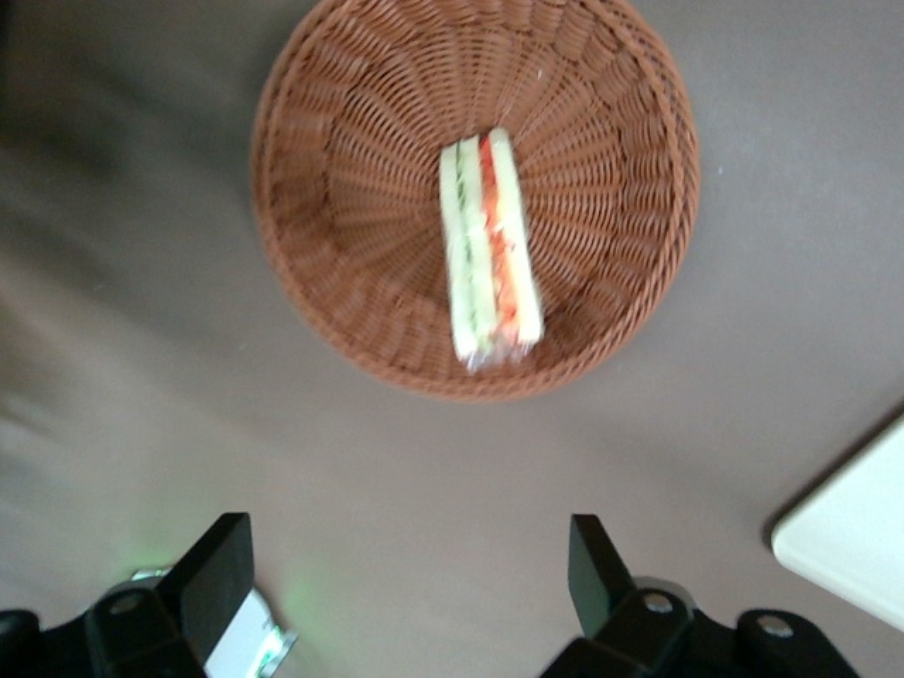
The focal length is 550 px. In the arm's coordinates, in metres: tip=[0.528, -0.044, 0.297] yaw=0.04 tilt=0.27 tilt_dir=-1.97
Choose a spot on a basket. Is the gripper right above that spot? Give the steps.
Basket: at (326, 126)
Going straight down, the gripper lands at: (468, 313)
Offset right in the image ≈ -0.110 m
Offset up in the image ≈ 0.103 m
Image right, in the arm's axes = (cos(yaw), sin(yaw)) = (cos(0.04), sin(0.04)) = (0.999, 0.040)
Image up, in the arm's axes = (-sin(yaw), cos(yaw)) = (-0.040, 0.999)
Move = offset right * image right + offset up * image up = -0.110 * (0.999, 0.040) + 0.103 * (-0.040, 0.999) = (-0.114, 0.098) m
Goal = tip + move = (0.528, -0.044) + (-0.114, 0.098) = (0.414, 0.054) m
Length of the move = sqrt((-0.114)^2 + 0.098^2) = 0.150 m
Lined up (within 0.02 m)? 0.150 >= 0.02, so no
